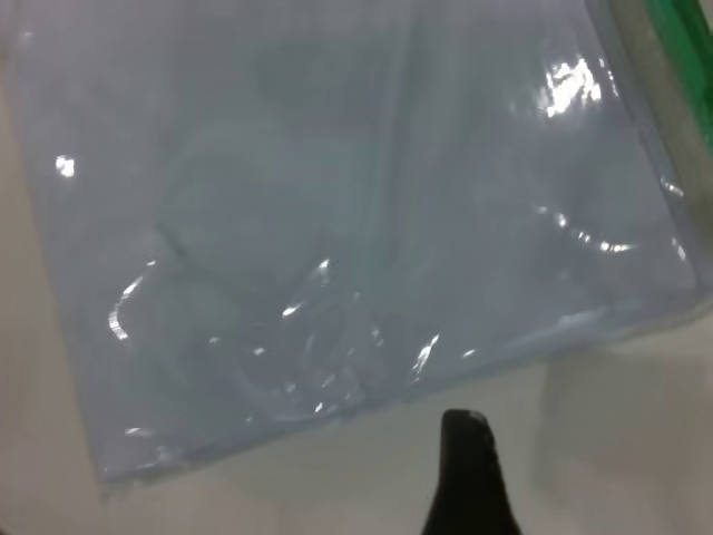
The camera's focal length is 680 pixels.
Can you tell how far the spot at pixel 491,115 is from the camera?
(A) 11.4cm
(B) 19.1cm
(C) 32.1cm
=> (B)
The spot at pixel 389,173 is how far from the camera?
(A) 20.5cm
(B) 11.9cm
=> (A)
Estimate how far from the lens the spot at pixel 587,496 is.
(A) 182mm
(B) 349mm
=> (A)
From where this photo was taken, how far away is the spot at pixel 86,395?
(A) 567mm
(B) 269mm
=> (B)
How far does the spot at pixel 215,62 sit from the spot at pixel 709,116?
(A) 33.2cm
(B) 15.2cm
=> (B)
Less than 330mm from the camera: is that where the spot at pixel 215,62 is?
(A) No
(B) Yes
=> (B)
